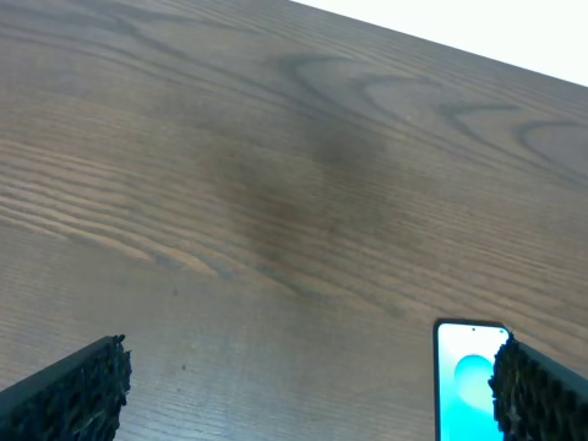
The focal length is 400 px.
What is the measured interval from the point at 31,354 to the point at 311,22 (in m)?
0.450

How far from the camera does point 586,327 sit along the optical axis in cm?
39.1

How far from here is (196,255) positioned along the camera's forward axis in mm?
375

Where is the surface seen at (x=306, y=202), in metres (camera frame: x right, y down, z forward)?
(0.013, -0.018, 0.404)

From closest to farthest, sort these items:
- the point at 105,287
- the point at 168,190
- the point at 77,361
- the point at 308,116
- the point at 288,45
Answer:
the point at 77,361 < the point at 105,287 < the point at 168,190 < the point at 308,116 < the point at 288,45

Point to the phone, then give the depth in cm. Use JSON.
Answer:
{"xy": [468, 380], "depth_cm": 35.5}

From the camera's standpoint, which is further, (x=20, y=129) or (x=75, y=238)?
(x=20, y=129)

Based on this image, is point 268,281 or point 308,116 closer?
point 268,281

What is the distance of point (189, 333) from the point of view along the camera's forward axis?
1.154 feet

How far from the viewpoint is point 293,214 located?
39.9cm

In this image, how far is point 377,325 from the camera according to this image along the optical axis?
0.370 meters

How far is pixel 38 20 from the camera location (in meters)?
0.444

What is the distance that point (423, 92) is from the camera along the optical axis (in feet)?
1.534

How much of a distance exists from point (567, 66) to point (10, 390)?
0.619 metres

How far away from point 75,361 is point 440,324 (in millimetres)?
355

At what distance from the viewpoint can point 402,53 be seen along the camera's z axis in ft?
1.588

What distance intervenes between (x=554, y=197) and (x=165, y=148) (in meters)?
0.431

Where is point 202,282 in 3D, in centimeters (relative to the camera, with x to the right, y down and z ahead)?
(-8.3, 5.6, 36.7)
